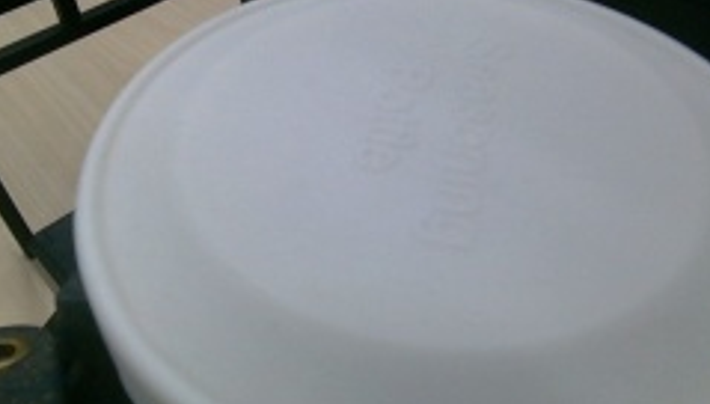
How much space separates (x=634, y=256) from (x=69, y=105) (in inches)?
19.13

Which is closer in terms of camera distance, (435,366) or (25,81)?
(435,366)

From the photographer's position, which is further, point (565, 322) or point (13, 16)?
point (13, 16)

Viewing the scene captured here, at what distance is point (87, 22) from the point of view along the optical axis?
33.2 centimetres

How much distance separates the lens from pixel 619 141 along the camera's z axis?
0.271ft

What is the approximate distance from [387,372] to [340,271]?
1.2 cm

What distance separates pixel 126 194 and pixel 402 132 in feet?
0.115

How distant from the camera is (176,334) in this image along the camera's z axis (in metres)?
0.065

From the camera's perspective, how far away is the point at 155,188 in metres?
0.076

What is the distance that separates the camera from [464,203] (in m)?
0.076

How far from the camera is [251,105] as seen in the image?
0.085 m

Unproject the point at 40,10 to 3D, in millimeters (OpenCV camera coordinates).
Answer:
(-288, -175, 573)

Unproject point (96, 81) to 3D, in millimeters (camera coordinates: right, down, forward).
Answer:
(-206, -96, 503)

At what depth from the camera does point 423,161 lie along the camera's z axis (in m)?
0.080

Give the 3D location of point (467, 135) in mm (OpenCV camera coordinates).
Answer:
(14, -9, 83)

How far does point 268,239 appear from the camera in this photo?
72mm

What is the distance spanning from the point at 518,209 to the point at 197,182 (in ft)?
0.124

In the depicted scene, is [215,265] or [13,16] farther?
[13,16]

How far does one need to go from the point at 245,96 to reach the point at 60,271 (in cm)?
32.5

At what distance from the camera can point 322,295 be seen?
6.7 cm
